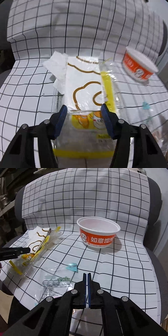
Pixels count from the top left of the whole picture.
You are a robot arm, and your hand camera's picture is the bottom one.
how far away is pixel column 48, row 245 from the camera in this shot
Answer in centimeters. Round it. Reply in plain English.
In camera coordinates, pixel column 48, row 245 has a depth of 26 cm.
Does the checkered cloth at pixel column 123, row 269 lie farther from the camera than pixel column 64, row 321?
yes
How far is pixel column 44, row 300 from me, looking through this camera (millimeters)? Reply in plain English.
Pixel column 44, row 300 has a depth from the camera of 57 mm.
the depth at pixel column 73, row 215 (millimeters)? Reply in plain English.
The distance from the camera to pixel column 73, row 215 is 333 mm.
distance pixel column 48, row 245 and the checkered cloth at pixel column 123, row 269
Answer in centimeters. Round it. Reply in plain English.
Between pixel column 48, row 245 and the checkered cloth at pixel column 123, row 269, the distance is 25 cm.
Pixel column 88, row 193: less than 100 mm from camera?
no
